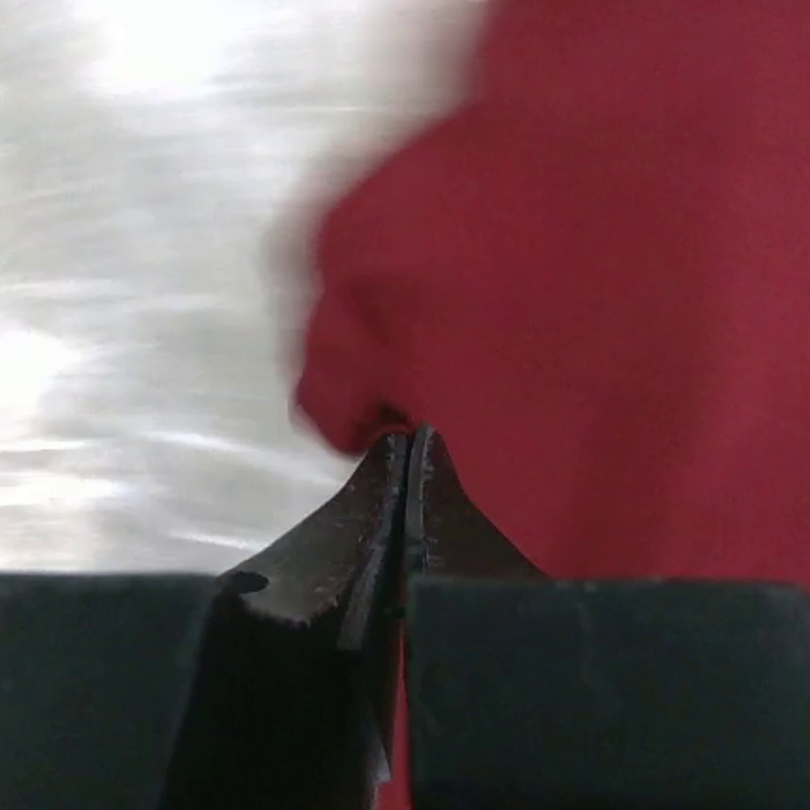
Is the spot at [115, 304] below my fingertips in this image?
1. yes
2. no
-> 2
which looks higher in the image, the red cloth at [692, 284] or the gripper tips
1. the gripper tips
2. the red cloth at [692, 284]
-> 2
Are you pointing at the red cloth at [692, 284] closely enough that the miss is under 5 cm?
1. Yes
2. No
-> 2
